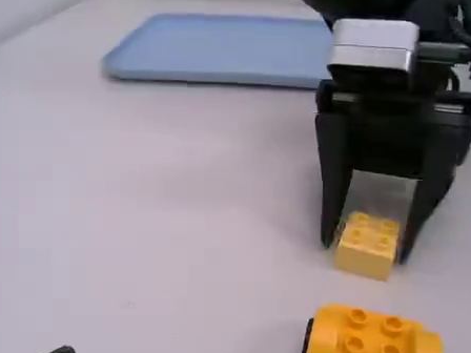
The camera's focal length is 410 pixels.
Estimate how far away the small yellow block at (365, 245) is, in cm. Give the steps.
True size ~ 3.6 cm
Edges: (359, 274), (373, 217)
Apparent size = sqrt((373 - 359)**2 + (274 - 217)**2) = 59 px
Depth = focal length * true size / apparent size = 410 * 3.6 / 59 = 25.0 cm
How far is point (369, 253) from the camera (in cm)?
23.4
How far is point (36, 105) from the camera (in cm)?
40.5
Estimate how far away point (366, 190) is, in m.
0.318
